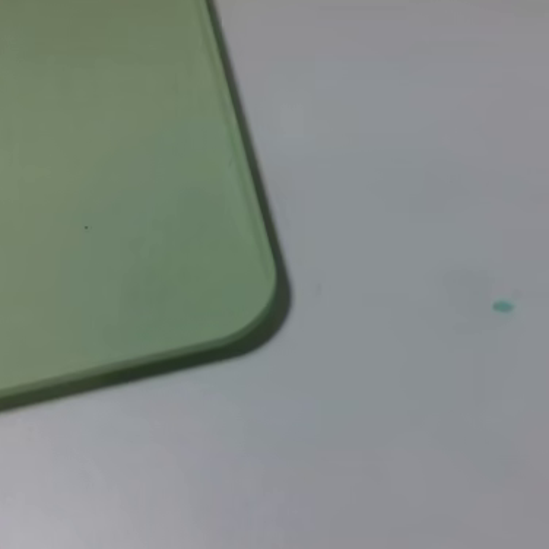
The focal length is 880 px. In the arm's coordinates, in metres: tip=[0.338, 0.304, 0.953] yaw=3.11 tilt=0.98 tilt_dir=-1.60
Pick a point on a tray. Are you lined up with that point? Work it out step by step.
Tray: at (25, 152)
Spot straight below the gripper: below the picture
Error right in the picture ~ -0.158 m
Error up in the picture ~ 0.273 m
Picture right, in the arm's axes = (cos(yaw), sin(yaw)) = (cos(3.11), sin(3.11)) = (-1.000, 0.032)
Picture up, in the arm's axes = (-sin(yaw), cos(yaw)) = (-0.032, -1.000)
Move = error right * picture right + error up * picture up = -0.158 * (-1.000, 0.032) + 0.273 * (-0.032, -1.000) = (0.149, -0.278) m
Goal = tip + move = (0.338, 0.304) + (0.149, -0.278) = (0.487, 0.026) m
Distance to move = sqrt(0.149**2 + (-0.278)**2) = 0.315 m
Lined up (within 0.02 m)? 0.315 >= 0.02, so no
